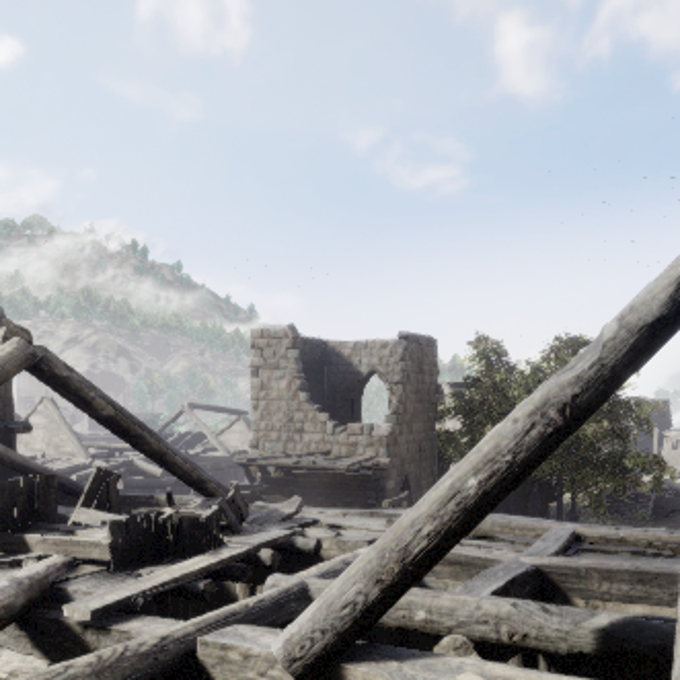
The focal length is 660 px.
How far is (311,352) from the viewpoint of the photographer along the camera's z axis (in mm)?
30870

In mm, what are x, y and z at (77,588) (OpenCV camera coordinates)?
(-2664, 2609, 6878)

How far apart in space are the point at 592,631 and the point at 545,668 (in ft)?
9.29

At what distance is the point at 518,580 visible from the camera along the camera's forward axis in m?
7.14

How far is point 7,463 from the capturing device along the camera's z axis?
47.3 feet

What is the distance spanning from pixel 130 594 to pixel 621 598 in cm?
544

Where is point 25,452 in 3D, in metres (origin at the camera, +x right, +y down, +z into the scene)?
(-16.86, 6.50, 37.64)

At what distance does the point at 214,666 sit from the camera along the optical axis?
5412 mm

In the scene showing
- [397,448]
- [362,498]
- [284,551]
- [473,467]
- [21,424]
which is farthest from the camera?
[397,448]

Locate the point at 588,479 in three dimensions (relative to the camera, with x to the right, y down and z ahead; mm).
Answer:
(11815, 6708, 29330)

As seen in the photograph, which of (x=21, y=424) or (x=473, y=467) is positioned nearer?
(x=473, y=467)

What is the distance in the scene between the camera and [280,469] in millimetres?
26281

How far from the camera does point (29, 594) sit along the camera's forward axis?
658cm

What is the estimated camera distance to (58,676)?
465 cm

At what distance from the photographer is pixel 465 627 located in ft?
19.2

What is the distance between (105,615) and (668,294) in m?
5.90

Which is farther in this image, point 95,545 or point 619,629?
point 95,545

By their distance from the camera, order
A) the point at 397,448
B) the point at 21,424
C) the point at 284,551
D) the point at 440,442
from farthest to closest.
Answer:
the point at 440,442, the point at 397,448, the point at 21,424, the point at 284,551

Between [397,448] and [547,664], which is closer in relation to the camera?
[547,664]

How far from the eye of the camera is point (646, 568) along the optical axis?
281 inches

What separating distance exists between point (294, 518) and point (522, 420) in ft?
21.4

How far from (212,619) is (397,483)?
19.8 m

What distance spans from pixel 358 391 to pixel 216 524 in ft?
75.6
